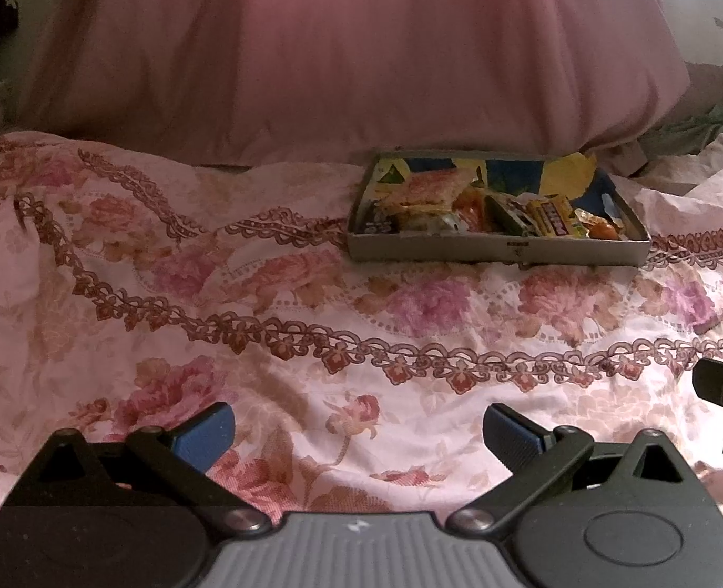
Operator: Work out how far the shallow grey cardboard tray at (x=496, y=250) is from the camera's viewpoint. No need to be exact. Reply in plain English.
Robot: The depth is 395 mm.
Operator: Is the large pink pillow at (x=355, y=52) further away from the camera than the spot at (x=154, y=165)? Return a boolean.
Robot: True
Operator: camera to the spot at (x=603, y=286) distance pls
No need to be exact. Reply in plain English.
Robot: 354 mm or so.
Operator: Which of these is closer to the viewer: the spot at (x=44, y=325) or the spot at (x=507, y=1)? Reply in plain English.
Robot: That's the spot at (x=44, y=325).
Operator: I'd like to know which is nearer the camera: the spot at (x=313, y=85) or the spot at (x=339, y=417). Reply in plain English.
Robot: I'd say the spot at (x=339, y=417).
